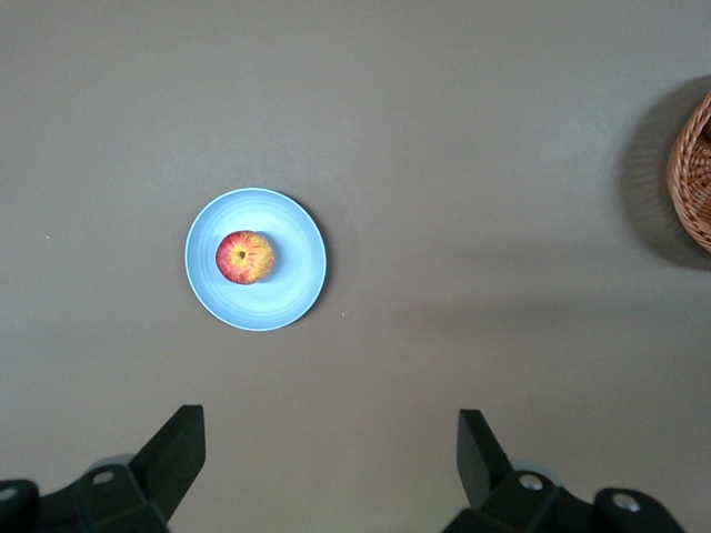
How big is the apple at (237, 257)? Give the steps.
True size ≈ 7.5 cm
Opposite edges: (216, 257), (273, 257)
Apparent size = 273 − 216 = 57 px
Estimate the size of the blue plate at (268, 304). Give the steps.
True size ≈ 19.9 cm
Opposite edges: (256, 188), (256, 330)
Apparent size = 330 − 188 = 142 px
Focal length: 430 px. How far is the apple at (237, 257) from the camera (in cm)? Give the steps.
Distance from the camera = focal length × true size ÷ apparent size = 430 × 7.5 ÷ 57 = 56.6 cm
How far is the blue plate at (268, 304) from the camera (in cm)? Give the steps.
Distance from the camera = focal length × true size ÷ apparent size = 430 × 19.9 ÷ 142 = 60.3 cm
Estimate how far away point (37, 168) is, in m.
0.62
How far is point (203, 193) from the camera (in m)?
0.61
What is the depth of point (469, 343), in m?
0.62
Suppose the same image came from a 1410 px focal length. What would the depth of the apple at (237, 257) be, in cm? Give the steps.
Distance from the camera = focal length × true size ÷ apparent size = 1410 × 7.5 ÷ 57 = 185.5 cm
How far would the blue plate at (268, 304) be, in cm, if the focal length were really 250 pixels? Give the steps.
Distance from the camera = focal length × true size ÷ apparent size = 250 × 19.9 ÷ 142 = 35.0 cm
